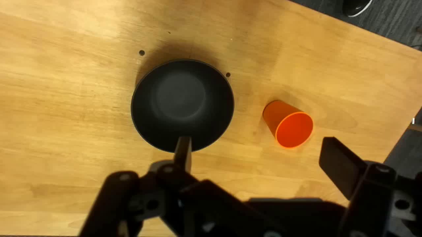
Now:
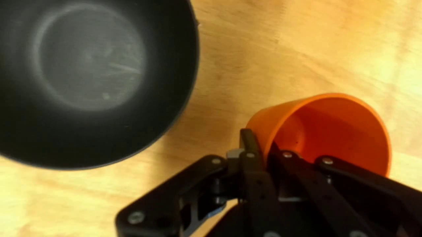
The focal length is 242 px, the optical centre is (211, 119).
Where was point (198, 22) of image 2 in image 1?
[230, 74]
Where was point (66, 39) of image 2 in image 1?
[167, 89]
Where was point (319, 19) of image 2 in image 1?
[295, 65]
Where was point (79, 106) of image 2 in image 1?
[173, 118]
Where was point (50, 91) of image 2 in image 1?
[160, 113]
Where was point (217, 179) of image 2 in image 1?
on the gripper
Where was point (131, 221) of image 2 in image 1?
on the gripper
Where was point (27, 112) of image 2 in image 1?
[155, 126]
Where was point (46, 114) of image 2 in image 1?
[161, 124]
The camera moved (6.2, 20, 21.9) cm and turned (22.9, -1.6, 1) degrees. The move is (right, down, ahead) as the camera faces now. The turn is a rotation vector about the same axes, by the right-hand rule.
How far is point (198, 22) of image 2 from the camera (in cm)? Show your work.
Match in image 1: (230, 74)
Lens distortion: small
Corrected for the turn = (230, 74) rotated by (-22.9, 1.6, -1) degrees = (237, 172)
Disparity in y = 172 - 22 = 150 px
Pixels from centre = 172 - 119 = 53 px
Depth = (focal length × move down - pixels from centre × move ahead) / disparity = (242 × 20 - 53 × 21.9) / 150 = (4840 - 1160.7) / 150 = 3679.3 / 150 = 24.5 cm
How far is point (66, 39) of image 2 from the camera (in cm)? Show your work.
Match in image 1: (167, 89)
Lens distortion: small
Corrected for the turn = (167, 89) rotated by (-22.9, 1.6, -1) degrees = (173, 188)
Disparity in y = 188 - 39 = 149 px
Pixels from centre = 188 - 119 = 69 px
Depth = (focal length × move down - pixels from centre × move ahead) / disparity = (242 × 20 - 69 × 21.9) / 149 = (4840 - 1511.1) / 149 = 3328.9 / 149 = 22.3 cm
